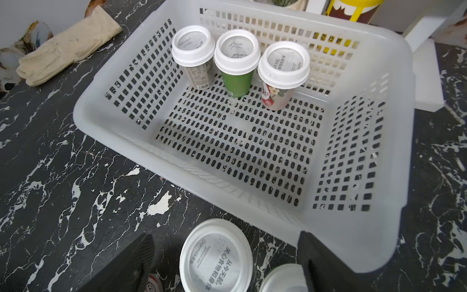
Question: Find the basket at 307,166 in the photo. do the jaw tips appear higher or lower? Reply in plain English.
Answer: In the photo, the jaw tips appear lower than the basket at 307,166.

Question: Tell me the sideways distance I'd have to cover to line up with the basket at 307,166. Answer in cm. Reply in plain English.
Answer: The lateral move that lines the hand up with the basket at 307,166 is 12.1 centimetres right.

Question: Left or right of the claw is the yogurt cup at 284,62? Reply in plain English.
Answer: To center on the yogurt cup at 284,62, the arm must translate right.

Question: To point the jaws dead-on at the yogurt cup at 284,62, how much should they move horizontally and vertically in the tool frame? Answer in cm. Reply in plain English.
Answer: To line the gripper up with the yogurt cup at 284,62 in its own frame, it should move 8.0 centimetres right and 8.5 centimetres up.

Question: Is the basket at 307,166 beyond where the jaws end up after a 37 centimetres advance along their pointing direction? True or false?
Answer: false

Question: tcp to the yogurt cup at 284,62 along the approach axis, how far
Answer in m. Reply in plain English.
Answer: The remaining forward travel before the fingers are even with the yogurt cup at 284,62 is 0.195 metres.

